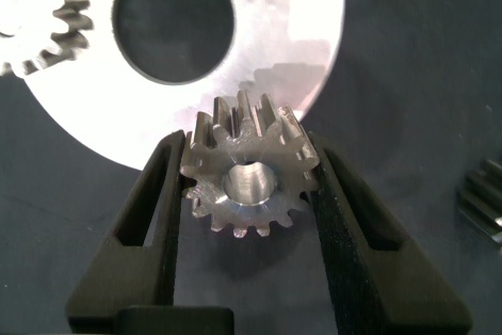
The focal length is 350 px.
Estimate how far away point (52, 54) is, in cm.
12.7
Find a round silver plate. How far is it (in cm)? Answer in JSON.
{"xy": [302, 49], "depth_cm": 14.8}
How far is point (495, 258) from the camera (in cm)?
20.5
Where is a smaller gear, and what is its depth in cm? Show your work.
Position in the image: (249, 176)
Edge pixels: (182, 160), (311, 170)
Size in pixels = √((311 − 182)² + (170 − 160)²) = 129 px
Real size ≈ 3.8 cm
Depth = focal length × real size ÷ size in pixels = 350 × 3.8 ÷ 129 = 10.3 cm
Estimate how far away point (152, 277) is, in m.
0.069
